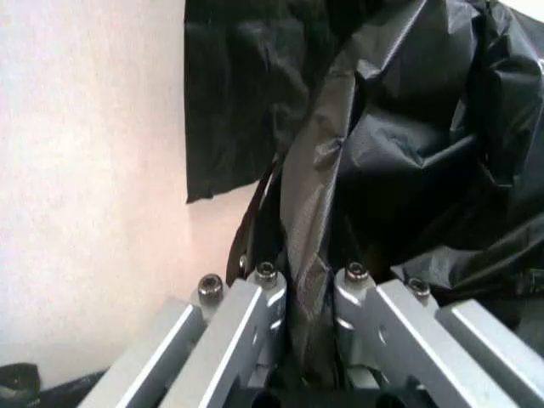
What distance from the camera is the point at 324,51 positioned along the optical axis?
0.279 meters

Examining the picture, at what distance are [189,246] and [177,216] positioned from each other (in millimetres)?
42

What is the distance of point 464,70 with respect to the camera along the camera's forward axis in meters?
0.132

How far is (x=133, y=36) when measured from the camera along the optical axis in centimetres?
23.1

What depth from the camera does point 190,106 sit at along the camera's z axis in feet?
0.749

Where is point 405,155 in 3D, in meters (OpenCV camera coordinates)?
(0.067, -0.019, 0.137)

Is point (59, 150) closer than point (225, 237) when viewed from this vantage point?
Yes

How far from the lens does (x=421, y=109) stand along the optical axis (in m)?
0.136

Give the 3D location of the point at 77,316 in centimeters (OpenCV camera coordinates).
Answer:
(-24.5, 10.5, 34.6)

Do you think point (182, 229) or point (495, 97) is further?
point (182, 229)

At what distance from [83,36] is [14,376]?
1.140 ft

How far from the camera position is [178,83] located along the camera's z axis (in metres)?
0.261

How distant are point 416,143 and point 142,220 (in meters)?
0.285

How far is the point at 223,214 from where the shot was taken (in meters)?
0.353

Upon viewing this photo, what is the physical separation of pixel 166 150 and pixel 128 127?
3.9 centimetres

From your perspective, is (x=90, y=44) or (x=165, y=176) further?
(x=165, y=176)

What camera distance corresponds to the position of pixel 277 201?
0.119 meters
